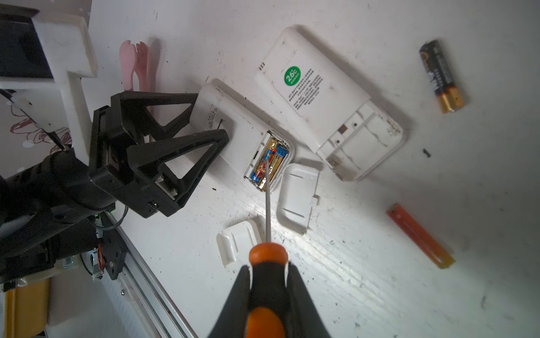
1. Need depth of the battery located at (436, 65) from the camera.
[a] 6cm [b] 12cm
b
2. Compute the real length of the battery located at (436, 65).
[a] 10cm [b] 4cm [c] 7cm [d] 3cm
b
